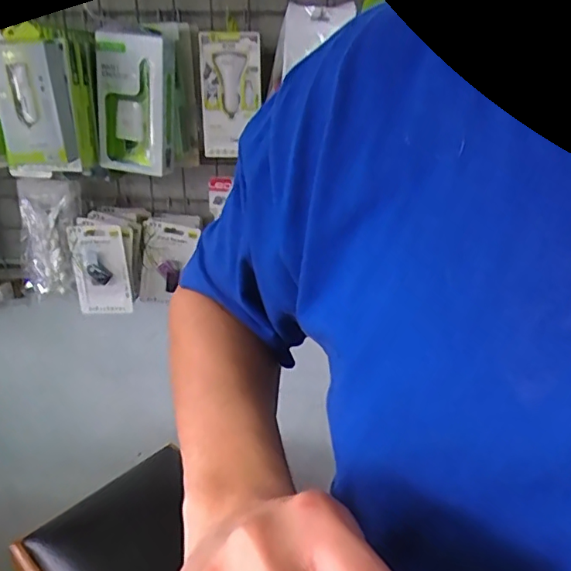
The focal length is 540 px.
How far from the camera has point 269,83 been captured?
2.254 feet

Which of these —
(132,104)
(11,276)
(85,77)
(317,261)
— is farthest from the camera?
(11,276)

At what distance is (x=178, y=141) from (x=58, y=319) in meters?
0.485

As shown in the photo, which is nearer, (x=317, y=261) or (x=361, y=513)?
(x=361, y=513)

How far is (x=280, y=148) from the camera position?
11.08 inches

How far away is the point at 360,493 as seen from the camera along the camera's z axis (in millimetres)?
234

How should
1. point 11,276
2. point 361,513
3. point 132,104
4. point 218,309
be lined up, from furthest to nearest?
1. point 11,276
2. point 132,104
3. point 218,309
4. point 361,513

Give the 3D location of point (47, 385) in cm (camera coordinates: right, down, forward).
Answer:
(-46.6, 19.6, 106.8)

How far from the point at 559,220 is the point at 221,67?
582 millimetres

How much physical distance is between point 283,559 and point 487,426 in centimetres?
8.2

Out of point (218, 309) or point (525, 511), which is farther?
point (218, 309)

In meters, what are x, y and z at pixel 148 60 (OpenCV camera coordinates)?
(-0.161, -0.263, 0.637)

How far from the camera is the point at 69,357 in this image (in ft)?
3.471

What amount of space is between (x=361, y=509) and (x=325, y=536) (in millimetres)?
61

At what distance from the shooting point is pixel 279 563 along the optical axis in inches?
6.89

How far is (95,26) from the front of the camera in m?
0.668

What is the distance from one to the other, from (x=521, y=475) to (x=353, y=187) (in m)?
0.133

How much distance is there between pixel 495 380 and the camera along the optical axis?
0.610 feet

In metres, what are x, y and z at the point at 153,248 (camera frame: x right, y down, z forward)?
(-0.197, -0.055, 0.812)

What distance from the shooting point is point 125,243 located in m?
0.783

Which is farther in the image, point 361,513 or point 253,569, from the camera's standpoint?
point 361,513

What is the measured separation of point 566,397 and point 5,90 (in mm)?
591

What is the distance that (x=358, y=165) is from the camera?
242mm
